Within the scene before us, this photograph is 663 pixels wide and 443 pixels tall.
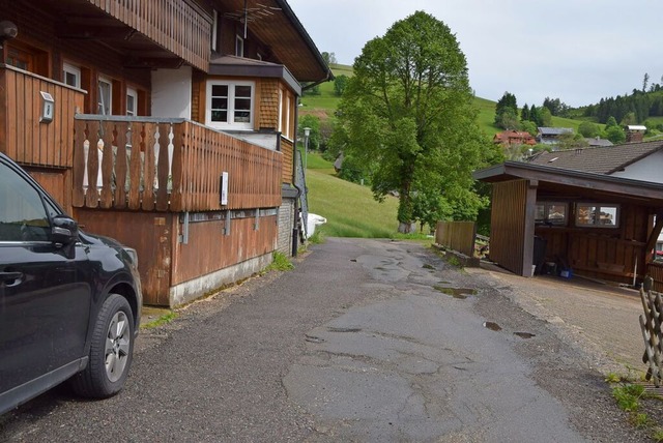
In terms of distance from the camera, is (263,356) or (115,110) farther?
(115,110)

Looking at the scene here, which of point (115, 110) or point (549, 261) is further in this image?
point (549, 261)

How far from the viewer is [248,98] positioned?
17734 millimetres

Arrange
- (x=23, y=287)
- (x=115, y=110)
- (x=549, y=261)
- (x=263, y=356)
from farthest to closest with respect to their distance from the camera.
(x=549, y=261) > (x=115, y=110) > (x=263, y=356) > (x=23, y=287)

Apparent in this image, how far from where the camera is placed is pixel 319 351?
7.56 meters

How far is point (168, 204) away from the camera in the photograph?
9.00 m

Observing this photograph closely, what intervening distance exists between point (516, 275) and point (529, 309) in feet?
22.8

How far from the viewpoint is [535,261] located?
20594 mm

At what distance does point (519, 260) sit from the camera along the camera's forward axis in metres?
19.0

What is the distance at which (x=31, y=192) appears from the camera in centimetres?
462

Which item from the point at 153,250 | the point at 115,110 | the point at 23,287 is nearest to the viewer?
the point at 23,287

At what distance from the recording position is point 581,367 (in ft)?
24.8

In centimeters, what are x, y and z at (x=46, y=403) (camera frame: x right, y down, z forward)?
(-214, 136, 511)

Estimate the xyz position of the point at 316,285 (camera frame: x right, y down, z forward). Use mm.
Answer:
(-297, 1259, 13492)

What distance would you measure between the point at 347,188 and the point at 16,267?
71.4 meters

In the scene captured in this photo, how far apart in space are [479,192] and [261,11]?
47.7m

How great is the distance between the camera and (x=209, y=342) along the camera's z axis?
25.0 feet

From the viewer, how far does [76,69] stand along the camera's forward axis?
13.1 metres

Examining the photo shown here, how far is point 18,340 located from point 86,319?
35.5 inches

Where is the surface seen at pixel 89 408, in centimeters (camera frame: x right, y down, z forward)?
(-181, 140, 510)

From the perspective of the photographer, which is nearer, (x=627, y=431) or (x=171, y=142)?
(x=627, y=431)

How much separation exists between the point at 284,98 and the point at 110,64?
5696mm

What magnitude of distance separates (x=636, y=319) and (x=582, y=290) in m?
4.82
